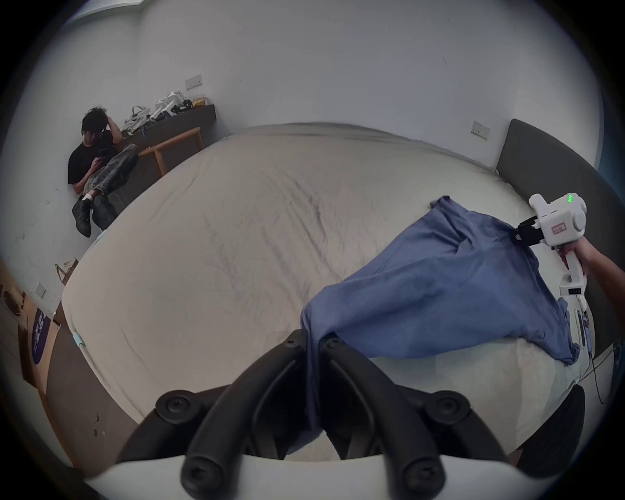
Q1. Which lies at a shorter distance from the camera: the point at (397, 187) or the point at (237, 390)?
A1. Closer: the point at (237, 390)

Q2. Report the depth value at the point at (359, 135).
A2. Roughly 34.6 inches from the viewpoint.

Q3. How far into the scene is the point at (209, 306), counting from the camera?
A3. Estimated at 9.2 inches.

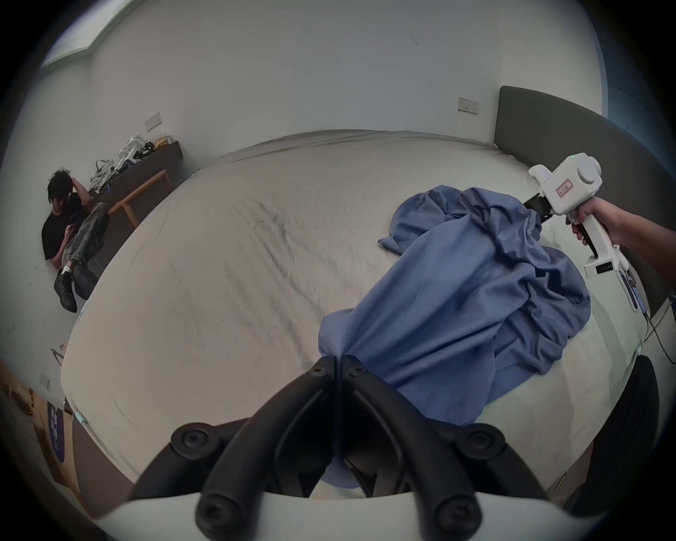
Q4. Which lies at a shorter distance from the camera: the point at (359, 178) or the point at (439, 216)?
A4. Closer: the point at (439, 216)

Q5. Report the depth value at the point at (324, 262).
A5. Roughly 11.3 inches from the viewpoint.

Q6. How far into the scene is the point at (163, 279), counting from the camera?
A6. Estimated at 11.6 inches.

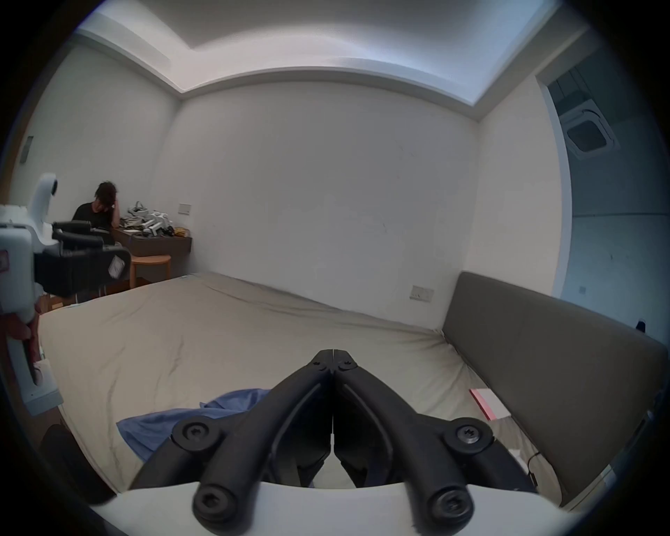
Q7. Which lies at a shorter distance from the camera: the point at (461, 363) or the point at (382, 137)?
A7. Closer: the point at (461, 363)

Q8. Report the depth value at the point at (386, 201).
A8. Roughly 52.5 inches from the viewpoint.

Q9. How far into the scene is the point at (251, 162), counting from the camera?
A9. Estimated at 54.4 inches.

